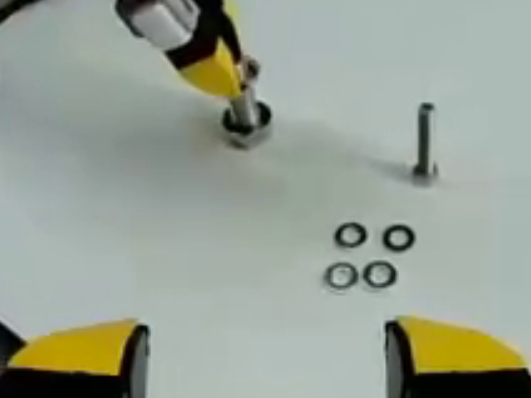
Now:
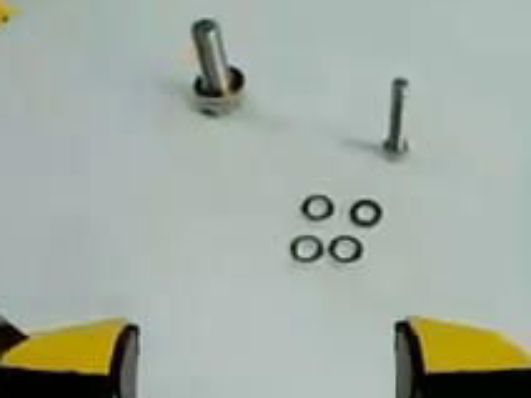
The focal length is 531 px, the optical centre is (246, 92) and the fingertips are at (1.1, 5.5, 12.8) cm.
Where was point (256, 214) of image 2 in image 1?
[288, 243]
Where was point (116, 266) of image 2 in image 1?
[153, 294]
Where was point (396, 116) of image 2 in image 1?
[425, 140]
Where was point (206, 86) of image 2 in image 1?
[235, 120]
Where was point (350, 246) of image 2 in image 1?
[384, 271]
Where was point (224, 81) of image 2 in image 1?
[252, 115]
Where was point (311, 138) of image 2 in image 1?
[342, 167]
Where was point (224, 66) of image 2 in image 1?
[252, 101]
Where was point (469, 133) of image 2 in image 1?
[498, 153]
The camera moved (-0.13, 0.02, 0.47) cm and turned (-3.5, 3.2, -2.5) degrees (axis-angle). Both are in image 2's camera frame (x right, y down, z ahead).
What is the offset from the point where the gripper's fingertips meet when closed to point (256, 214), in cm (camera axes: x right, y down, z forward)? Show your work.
In image 1: (288, 243)
Lens distortion: small
With the camera's turn undone = (288, 243) rotated by (3.5, -3.2, 2.5) degrees = (252, 209)
Disparity in y = 209 − 214 = -5 px, too small to triangulate
Depth by eye ≈ 30.8 cm
Right of the camera = (x − centre x) × depth ÷ focal length = (256 − 246) × 30.8 ÷ 531 = 0.6 cm
Down from the camera = (y − centre y) × depth ÷ focal length = (214 − 92) × 30.8 ÷ 531 = 7.1 cm
From the fingertips = (right, down, depth) − fingertips = (0.6, 7.1, 30.8) − (1.1, 5.5, 12.8) = (-0.5, 1.6, 18.0) cm
Is that point where the fingertips would close? no
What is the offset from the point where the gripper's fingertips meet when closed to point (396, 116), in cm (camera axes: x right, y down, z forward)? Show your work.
In image 1: (425, 140)
Lens distortion: small
With the camera's turn undone = (425, 140) rotated by (3.5, -3.2, 2.5) degrees = (390, 114)
Disparity in x = 390 − 396 = -6 px, too small to triangulate
Depth by eye ≈ 30.0 cm
Right of the camera ≈ 8.8 cm
Down from the camera ≈ 1.4 cm
From the fingertips = (right, down, depth) − fingertips = (8.8, 1.4, 30.0) − (1.1, 5.5, 12.8) = (7.7, -4.1, 17.2) cm
Is that point where the fingertips would close? no
